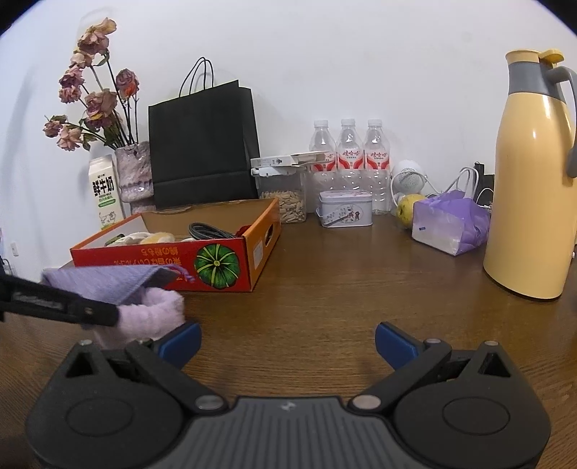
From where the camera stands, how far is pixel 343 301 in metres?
0.293

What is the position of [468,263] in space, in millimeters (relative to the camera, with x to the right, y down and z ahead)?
(272, 4, 343)

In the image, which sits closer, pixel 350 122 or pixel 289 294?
pixel 289 294

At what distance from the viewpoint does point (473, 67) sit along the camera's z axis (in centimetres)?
43.9

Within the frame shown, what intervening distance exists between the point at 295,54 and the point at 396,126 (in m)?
0.308

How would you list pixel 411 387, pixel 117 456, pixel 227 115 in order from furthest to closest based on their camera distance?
pixel 227 115, pixel 411 387, pixel 117 456

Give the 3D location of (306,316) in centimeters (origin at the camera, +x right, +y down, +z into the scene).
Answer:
(1.8, 5.8, 27.2)

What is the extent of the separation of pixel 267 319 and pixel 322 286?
8.7 cm

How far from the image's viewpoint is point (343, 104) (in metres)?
0.558

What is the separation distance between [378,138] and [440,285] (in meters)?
0.403

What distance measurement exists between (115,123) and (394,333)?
71.8 cm

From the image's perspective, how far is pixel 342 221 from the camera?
53.3cm

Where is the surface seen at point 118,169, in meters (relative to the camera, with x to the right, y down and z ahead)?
(-0.451, -0.238, 0.571)

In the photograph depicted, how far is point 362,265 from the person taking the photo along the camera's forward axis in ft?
1.217

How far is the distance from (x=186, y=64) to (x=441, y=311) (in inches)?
31.46

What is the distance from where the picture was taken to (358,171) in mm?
573

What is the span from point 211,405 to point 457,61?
0.811 meters

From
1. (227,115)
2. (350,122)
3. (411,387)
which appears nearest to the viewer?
(411,387)

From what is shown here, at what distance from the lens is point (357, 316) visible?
26.5 cm

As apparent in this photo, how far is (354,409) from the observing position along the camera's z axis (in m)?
0.054

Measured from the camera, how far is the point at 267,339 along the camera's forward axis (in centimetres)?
24.4

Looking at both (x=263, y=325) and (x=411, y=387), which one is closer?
(x=411, y=387)

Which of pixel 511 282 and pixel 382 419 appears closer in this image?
pixel 382 419
